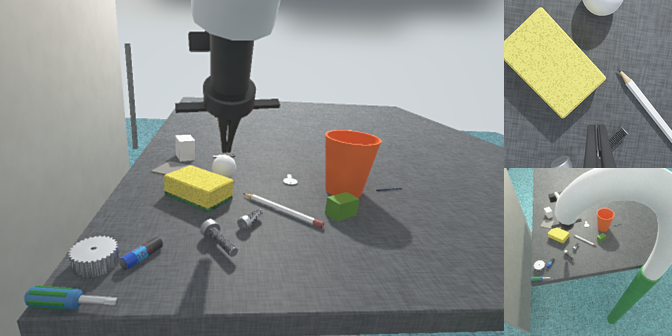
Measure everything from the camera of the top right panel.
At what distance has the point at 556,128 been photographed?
8.60 inches

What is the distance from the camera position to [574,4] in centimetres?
20.6

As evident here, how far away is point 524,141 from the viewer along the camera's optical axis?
21.7 cm

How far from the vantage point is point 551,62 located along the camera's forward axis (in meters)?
0.177

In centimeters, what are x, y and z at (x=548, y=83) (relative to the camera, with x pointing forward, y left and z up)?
(17.8, 3.8, 0.0)

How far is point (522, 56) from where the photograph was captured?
0.173 m

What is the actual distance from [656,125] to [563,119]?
0.113 m

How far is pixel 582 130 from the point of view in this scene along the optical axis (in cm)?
22.2

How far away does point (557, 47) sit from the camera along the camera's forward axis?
0.176 meters

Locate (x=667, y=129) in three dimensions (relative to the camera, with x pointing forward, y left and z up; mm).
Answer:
(222, -92, -52)

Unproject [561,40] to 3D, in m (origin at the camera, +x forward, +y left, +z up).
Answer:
(0.175, 0.025, 0.041)

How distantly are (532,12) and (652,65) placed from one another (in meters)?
0.148

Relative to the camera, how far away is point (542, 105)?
0.214 meters

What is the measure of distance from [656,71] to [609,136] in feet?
0.311

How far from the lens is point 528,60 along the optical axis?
17.4 centimetres

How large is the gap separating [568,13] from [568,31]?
0.019 m

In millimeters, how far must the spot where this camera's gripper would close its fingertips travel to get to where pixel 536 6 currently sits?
149

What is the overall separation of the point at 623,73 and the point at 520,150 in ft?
0.487

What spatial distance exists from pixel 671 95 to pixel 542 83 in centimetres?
15.2
